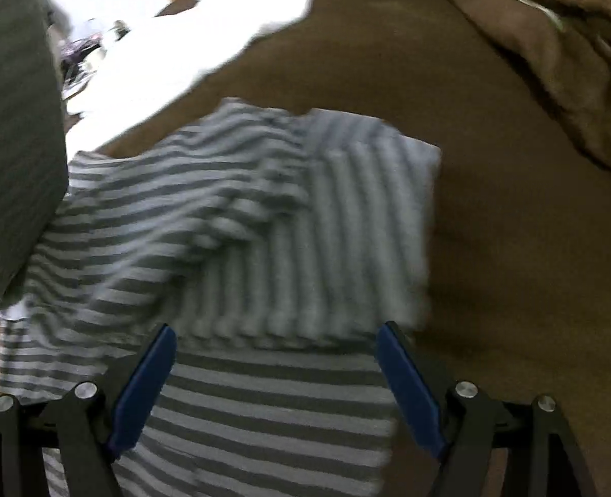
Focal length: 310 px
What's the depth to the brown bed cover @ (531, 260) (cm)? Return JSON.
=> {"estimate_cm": 17.8}
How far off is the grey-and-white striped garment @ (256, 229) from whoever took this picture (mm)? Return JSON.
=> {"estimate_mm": 206}
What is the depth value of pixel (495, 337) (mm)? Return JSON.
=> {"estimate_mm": 167}
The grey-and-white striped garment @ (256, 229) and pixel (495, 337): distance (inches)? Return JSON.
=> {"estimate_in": 6.8}
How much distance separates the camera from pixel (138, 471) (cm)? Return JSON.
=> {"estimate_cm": 13.5}
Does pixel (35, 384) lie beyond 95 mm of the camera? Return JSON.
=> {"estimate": true}
